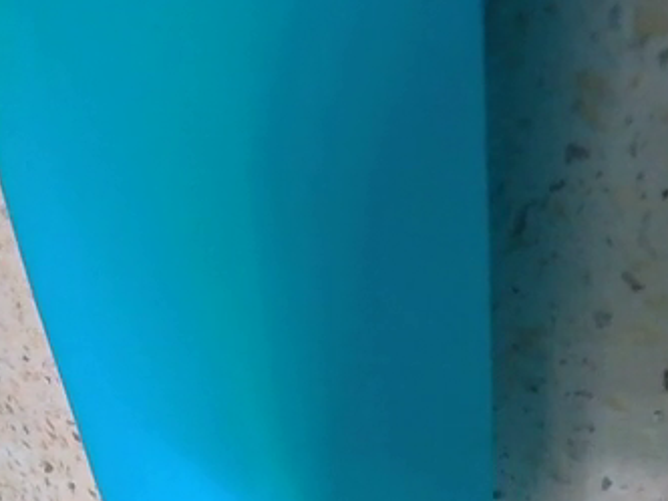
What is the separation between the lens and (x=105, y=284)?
0.129m

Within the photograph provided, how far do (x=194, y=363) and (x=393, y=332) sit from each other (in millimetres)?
40

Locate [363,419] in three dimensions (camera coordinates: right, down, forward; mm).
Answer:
(4, 22, 102)

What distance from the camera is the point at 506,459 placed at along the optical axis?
96 mm

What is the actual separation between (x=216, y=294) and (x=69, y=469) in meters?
0.085

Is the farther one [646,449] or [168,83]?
[168,83]

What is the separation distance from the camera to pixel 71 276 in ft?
0.441

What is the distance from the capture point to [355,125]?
0.285ft

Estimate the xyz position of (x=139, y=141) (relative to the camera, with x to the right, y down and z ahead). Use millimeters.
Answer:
(-26, -14, 111)

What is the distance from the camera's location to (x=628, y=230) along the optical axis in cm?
7.7

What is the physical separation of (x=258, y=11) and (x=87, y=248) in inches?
2.17

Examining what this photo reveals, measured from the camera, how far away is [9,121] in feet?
0.424

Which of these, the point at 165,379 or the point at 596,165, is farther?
the point at 165,379

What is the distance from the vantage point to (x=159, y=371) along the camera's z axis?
128 millimetres

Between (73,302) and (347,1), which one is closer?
(347,1)

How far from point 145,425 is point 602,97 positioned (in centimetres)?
9.6

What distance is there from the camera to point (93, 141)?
0.117 metres

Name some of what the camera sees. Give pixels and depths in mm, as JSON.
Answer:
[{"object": "paper", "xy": [246, 210], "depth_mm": 102}]
